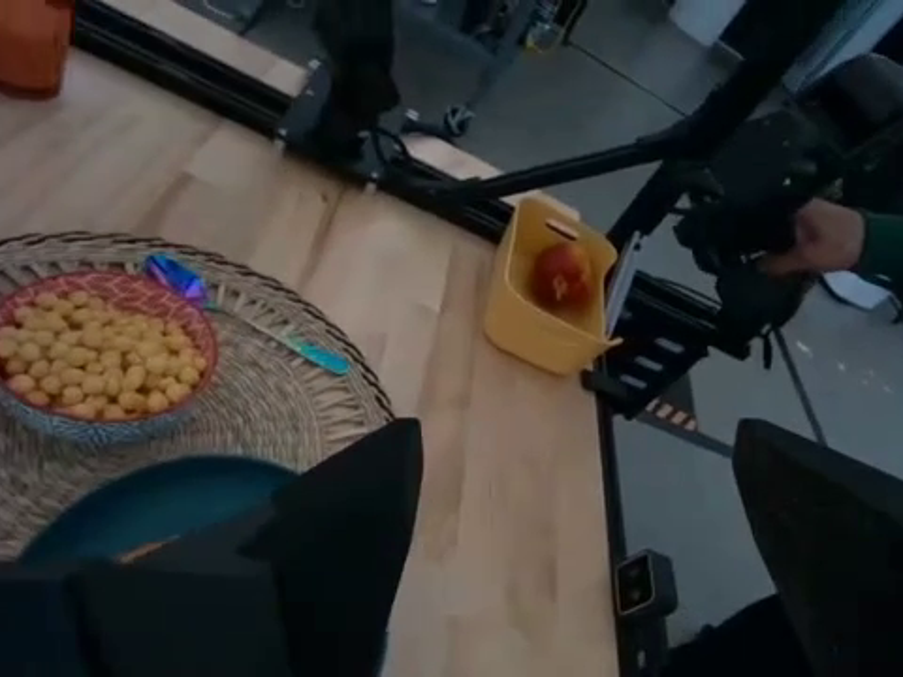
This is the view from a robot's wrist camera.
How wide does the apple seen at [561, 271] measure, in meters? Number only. 0.072
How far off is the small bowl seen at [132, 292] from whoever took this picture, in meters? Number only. 0.412
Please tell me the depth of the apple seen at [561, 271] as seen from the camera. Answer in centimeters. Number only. 72.3
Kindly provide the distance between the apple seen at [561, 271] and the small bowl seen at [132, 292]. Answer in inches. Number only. 17.4
